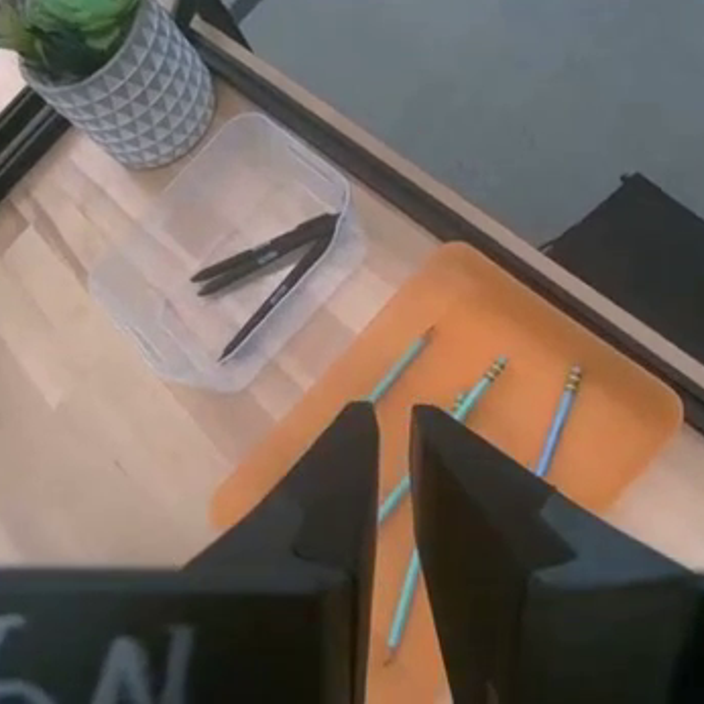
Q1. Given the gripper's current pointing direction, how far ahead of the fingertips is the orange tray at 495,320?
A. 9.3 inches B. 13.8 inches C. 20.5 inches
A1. B

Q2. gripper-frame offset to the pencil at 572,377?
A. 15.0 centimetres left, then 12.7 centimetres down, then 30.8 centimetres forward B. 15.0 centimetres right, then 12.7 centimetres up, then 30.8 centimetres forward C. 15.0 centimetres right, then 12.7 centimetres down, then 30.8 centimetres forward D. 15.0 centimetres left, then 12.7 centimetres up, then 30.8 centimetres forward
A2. C

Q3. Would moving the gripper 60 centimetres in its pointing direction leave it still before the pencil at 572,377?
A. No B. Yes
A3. A

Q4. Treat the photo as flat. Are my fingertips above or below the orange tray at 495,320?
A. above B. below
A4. B

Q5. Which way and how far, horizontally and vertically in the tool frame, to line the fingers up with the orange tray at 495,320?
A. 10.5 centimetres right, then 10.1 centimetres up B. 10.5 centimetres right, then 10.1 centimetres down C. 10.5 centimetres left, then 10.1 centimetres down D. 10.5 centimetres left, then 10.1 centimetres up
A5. B

